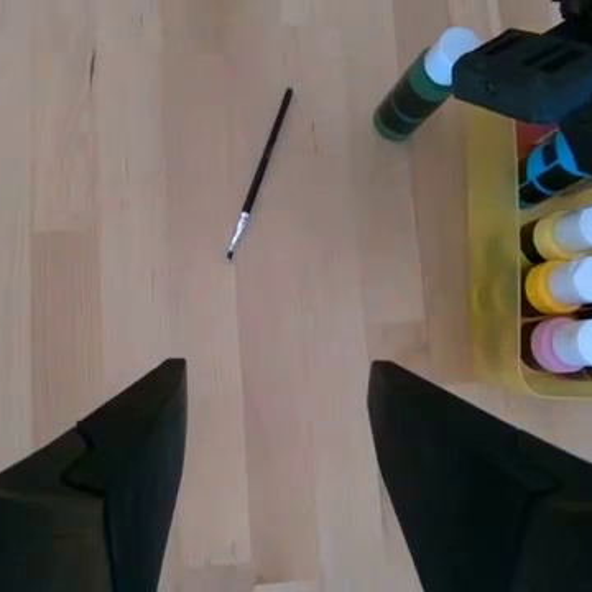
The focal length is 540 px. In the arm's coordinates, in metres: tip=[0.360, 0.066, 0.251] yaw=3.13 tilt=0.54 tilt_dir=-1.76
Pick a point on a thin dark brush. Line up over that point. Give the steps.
Thin dark brush: pixel (259, 173)
Where the gripper would land: (209, 385)
Offset right in the image ≈ 0.034 m
Offset up in the image ≈ 0.153 m
Image right, in the arm's axes = (cos(yaw), sin(yaw)) = (cos(3.13), sin(3.13)) = (-1.000, 0.012)
Image up, in the arm's axes = (-sin(yaw), cos(yaw)) = (-0.012, -1.000)
Move = offset right · image right + offset up · image up = 0.034 · (-1.000, 0.012) + 0.153 · (-0.012, -1.000) = (-0.036, -0.153) m
Target = tip + move = (0.360, 0.066) + (-0.036, -0.153) = (0.324, -0.087) m
Length of the move = √((-0.036)² + (-0.153)²) = 0.157 m
Lined up to begin with (within 0.02 m)? 0.157 ≥ 0.02, so no
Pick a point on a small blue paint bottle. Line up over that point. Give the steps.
Small blue paint bottle: pixel (553, 165)
Where the gripper would land: (209, 385)
Offset right in the image ≈ 0.220 m
Offset up in the image ≈ 0.144 m
Image right, in the arm's axes = (cos(yaw), sin(yaw)) = (cos(3.13), sin(3.13)) = (-1.000, 0.012)
Image up, in the arm's axes = (-sin(yaw), cos(yaw)) = (-0.012, -1.000)
Move = offset right · image right + offset up · image up = 0.220 · (-1.000, 0.012) + 0.144 · (-0.012, -1.000) = (-0.222, -0.141) m
Target = tip + move = (0.360, 0.066) + (-0.222, -0.141) = (0.138, -0.075) m
Length of the move = √((-0.222)² + (-0.141)²) = 0.263 m
Lined up to begin with (within 0.02 m)? 0.263 ≥ 0.02, so no
